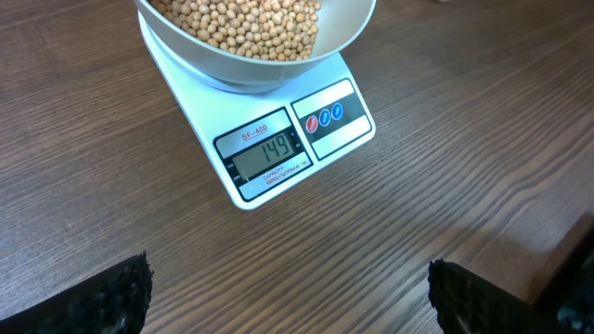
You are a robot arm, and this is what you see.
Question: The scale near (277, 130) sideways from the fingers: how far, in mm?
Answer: left 17

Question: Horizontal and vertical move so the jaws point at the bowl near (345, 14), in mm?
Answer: right 36, up 77

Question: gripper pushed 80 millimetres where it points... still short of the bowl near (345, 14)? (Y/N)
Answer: Y.

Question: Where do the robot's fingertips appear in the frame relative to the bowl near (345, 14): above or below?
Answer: Below.

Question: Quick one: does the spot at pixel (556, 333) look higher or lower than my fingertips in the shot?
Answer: Lower.

